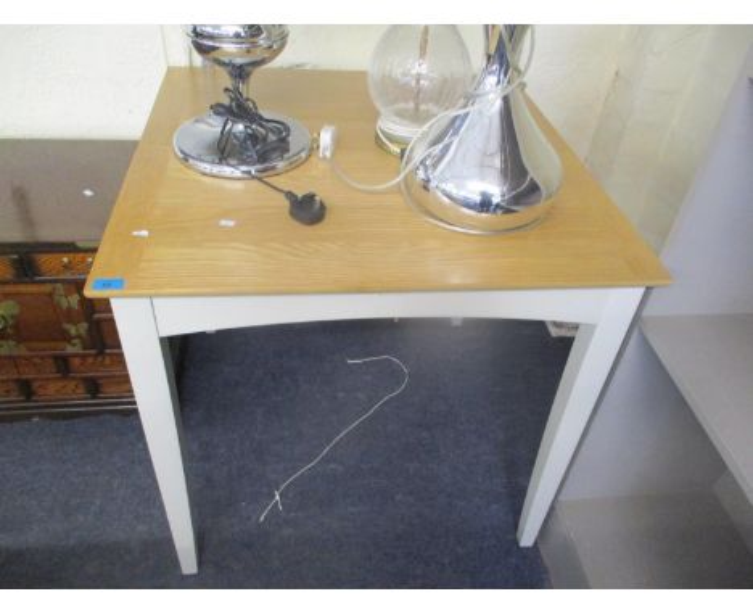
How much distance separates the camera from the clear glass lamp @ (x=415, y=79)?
1.34 m
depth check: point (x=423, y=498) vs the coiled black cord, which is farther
point (x=423, y=498)
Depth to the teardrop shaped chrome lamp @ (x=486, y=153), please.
1.14 m
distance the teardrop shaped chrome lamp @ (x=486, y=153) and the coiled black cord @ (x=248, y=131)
0.39 m
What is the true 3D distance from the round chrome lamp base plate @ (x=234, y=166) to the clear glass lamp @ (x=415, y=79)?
0.34 m
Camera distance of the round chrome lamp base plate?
1.24 m
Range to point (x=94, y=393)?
1.68 m
